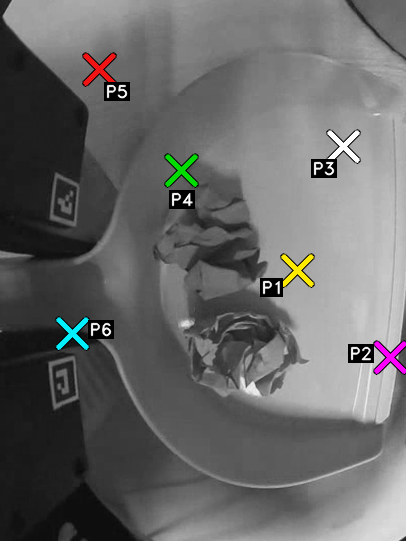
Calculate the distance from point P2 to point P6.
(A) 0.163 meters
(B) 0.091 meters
A
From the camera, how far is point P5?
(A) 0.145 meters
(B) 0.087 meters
A
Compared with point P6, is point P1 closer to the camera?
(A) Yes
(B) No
B
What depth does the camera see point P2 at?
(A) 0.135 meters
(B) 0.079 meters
A
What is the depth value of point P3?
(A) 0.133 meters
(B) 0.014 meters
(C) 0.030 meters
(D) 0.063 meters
A
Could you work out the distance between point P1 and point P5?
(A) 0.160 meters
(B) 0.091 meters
A
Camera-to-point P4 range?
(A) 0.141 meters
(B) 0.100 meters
A
